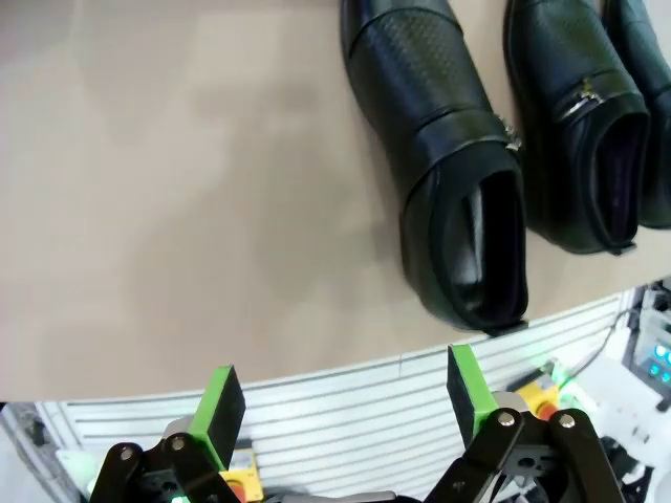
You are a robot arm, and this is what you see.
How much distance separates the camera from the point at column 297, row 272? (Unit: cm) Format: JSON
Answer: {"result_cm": 27.5}
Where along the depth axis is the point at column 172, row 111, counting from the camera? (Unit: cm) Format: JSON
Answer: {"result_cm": 21.8}
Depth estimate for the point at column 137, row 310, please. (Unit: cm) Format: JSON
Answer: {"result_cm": 25.3}
